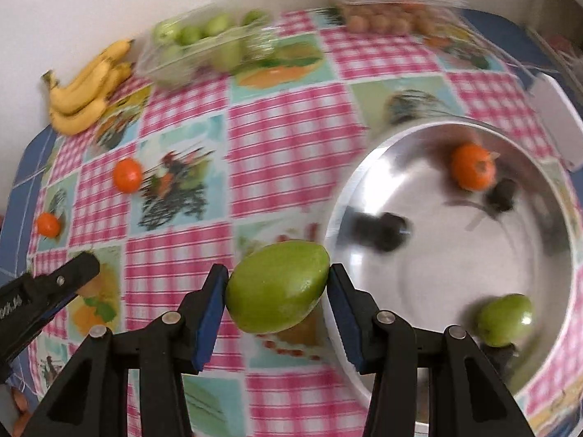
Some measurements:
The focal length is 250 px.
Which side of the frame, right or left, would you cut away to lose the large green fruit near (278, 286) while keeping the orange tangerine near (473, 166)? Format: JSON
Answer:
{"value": "left"}
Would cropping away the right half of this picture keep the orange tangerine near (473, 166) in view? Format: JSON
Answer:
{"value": "no"}
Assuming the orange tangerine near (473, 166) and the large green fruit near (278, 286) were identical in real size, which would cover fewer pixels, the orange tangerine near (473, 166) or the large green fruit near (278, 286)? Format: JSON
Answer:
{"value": "the orange tangerine"}
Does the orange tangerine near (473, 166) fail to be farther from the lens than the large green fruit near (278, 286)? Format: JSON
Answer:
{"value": "no"}
